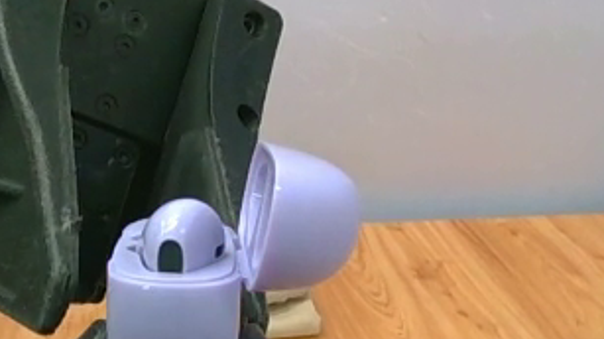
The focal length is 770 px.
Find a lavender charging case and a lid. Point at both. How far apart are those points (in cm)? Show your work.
Lavender charging case: pixel (174, 324), depth ≈ 10.9 cm
Lid: pixel (302, 205), depth ≈ 11.2 cm
Difference across the image ≈ 2.5 cm
Depth difference = 11.2 - 10.9 = 0.3 cm
Straight-line distance = sqrt(difference across the image^2 + depth difference^2) = sqrt(2.5^2 + 0.3^2) = 2.5 cm
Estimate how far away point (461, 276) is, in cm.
73.3
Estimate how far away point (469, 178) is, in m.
0.85
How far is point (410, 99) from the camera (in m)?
0.80
